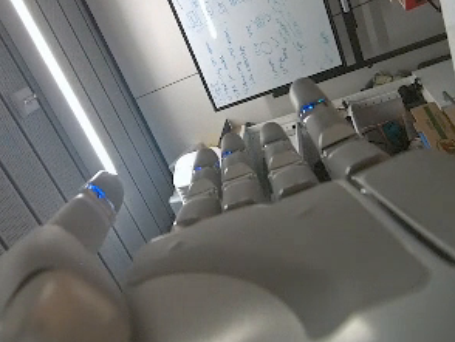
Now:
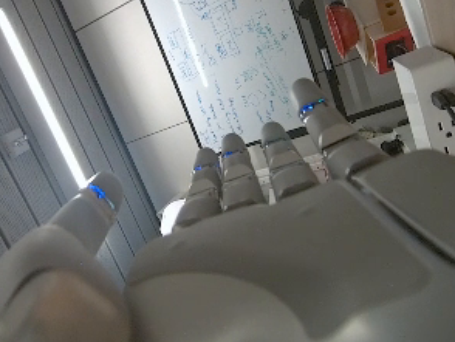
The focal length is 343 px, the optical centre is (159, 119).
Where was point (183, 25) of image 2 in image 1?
out of view
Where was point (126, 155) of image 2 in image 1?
[135, 110]
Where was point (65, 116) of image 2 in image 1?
[73, 73]
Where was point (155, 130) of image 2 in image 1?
[165, 84]
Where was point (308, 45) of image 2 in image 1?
out of view
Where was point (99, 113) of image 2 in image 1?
[107, 68]
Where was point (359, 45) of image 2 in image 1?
out of view
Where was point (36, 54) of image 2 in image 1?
[39, 9]
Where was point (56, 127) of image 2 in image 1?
[64, 84]
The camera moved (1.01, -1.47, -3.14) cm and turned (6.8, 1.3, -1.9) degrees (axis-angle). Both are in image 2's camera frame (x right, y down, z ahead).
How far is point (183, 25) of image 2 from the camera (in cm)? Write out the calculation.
In image 1: out of view, so can't triangulate
Estimated depth ≈ 204.3 cm
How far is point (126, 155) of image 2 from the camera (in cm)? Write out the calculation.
In image 1: (135, 110)
Lens distortion: small
Corrected for the turn = (135, 110) rotated by (-6.8, -1.3, 1.9) degrees = (127, 150)
Shift in y = 150 − 155 = -5 px, too small to triangulate
Estimated depth ≈ 272.0 cm
